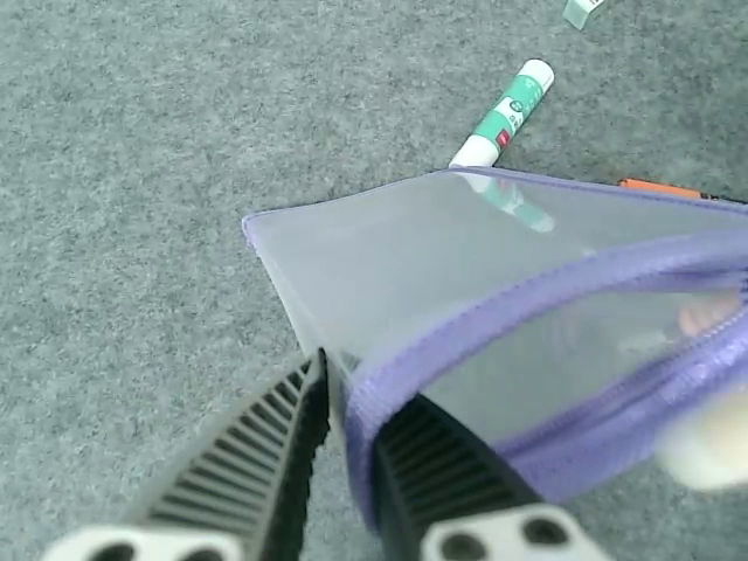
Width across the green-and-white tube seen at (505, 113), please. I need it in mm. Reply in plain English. The green-and-white tube seen at (505, 113) measures 18 mm across.
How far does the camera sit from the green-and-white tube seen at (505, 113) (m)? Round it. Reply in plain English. The distance from the camera to the green-and-white tube seen at (505, 113) is 0.29 m.
